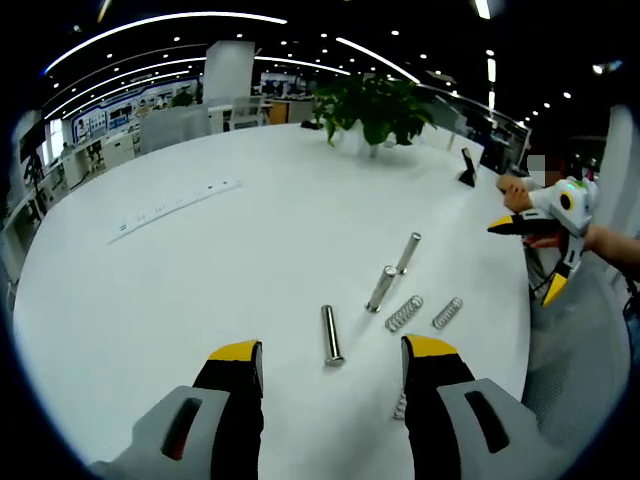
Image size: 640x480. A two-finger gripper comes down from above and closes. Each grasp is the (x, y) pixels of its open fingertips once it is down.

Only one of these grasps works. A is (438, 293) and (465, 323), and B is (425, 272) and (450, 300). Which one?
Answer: A

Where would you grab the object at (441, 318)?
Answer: [[436, 295], [463, 325]]

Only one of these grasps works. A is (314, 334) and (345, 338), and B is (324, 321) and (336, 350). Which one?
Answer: A

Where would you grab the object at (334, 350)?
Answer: [[313, 337], [346, 333]]

